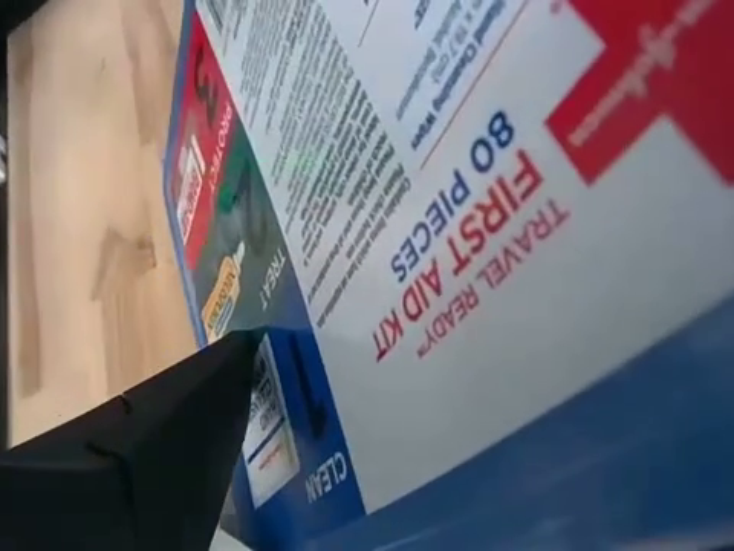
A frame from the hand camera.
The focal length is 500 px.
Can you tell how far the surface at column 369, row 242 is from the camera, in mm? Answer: around 73 millimeters
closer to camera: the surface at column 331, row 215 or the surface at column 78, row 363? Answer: the surface at column 331, row 215
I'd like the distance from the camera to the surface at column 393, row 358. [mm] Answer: around 70 millimeters
